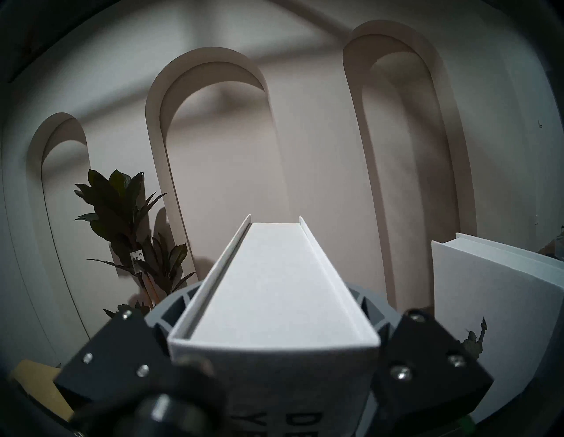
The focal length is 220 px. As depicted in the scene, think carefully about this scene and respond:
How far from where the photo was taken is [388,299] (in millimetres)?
1585

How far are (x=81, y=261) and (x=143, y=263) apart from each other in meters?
0.925

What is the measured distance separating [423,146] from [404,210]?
19.57 inches

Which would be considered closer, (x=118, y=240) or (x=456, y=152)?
(x=118, y=240)

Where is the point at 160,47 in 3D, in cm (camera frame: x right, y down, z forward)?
(-77.1, -111.9, 119.3)

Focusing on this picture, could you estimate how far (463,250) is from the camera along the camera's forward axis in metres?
0.188

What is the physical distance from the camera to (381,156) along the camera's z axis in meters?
1.479

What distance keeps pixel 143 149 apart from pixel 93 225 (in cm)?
55.2

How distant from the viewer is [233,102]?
1.426m

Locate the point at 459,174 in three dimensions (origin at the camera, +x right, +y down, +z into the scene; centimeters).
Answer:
(135.7, -31.8, 140.8)

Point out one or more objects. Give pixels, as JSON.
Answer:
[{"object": "shorter white book", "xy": [274, 275]}]

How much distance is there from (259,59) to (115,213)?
47.98 inches

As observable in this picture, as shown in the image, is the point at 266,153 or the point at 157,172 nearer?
the point at 157,172

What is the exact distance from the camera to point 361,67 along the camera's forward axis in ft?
4.627

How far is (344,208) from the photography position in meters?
1.324

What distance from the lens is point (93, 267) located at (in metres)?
1.536

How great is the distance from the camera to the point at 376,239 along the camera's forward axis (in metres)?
1.345

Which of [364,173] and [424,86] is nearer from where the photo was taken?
[364,173]
